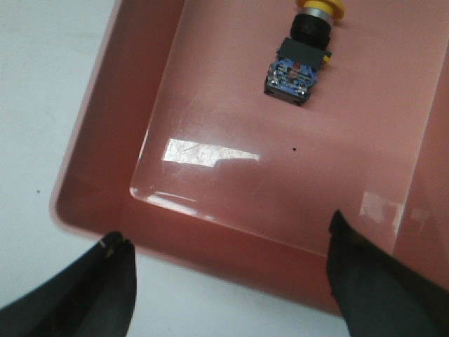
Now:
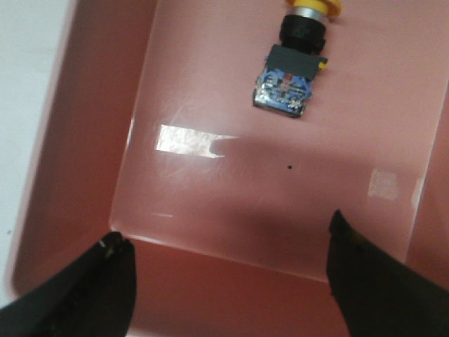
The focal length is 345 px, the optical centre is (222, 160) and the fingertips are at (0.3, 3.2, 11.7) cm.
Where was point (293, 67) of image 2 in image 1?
[302, 57]
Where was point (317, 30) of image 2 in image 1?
[323, 28]
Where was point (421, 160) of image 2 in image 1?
[412, 151]
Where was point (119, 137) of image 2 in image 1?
[143, 117]
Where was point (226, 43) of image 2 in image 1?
[243, 37]
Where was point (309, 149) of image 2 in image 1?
[312, 134]
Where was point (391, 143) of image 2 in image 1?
[386, 134]
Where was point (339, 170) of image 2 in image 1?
[339, 155]
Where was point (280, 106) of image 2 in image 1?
[288, 91]
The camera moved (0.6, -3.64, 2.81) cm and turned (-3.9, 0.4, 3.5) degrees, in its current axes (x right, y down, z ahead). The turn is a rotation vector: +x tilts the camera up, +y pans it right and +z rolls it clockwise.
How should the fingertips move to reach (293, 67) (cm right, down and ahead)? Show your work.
Same point in image 1: (302, 57)
Lens distortion: small
Without the rotation = (302, 57) rotated by (3.9, -0.4, -3.5) degrees = (294, 26)
Shift in y = 26 - 67 = -41 px
Pixels from centre = 26 - 160 = -134 px
Depth = (focal length × move down - pixels from centre × move ahead) / shift = (345 × (-3.64) - (-134) × 2.81) / (-41) = (-1255.8 - (-376.54)) / (-41) = -879.26 / (-41) = 21.4 cm
Right of the camera = (x - centre x) × depth / focal length = (293 - 222) × 21.4 / 345 = 4.4 cm
Down from the camera = (y - centre y) × depth / focal length = (67 - 160) × 21.4 / 345 = -5.8 cm
Offset = (right, down, depth) - fingertips = (4.4, -5.8, 21.4) - (0.3, 3.2, 11.7) = (4.1, -9.0, 9.7) cm
Would closing now pinch that exact spot? no
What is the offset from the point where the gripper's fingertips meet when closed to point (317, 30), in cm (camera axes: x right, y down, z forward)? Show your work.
Same point in image 1: (323, 28)
Lens distortion: small
Without the rotation = (323, 28) rotated by (3.9, -0.4, -3.5) degrees = (314, -5)
Shift in y = -5 - 30 = -35 px
Pixels from centre = -5 - 160 = -165 px
Depth = (focal length × move down - pixels from centre × move ahead) / shift = (345 × (-3.64) - (-165) × 2.81) / (-35) = (-1255.8 - (-463.65)) / (-35) = -792.15 / (-35) = 22.6 cm
Right of the camera = (x - centre x) × depth / focal length = (317 - 222) × 22.6 / 345 = 6.2 cm
Down from the camera = (y - centre y) × depth / focal length = (30 - 160) × 22.6 / 345 = -8.5 cm
Offset = (right, down, depth) - fingertips = (6.2, -8.5, 22.6) - (0.3, 3.2, 11.7) = (5.9, -11.7, 10.9) cm
Would closing now pinch that exact spot? no
